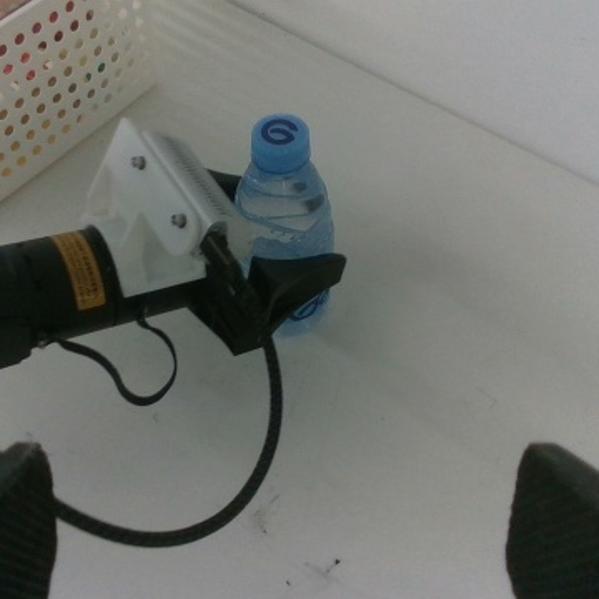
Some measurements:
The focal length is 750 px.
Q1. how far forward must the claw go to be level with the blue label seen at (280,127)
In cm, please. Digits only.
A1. 31

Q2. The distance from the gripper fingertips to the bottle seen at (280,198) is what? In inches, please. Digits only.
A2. 13

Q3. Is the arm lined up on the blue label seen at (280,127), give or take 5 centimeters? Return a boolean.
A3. True

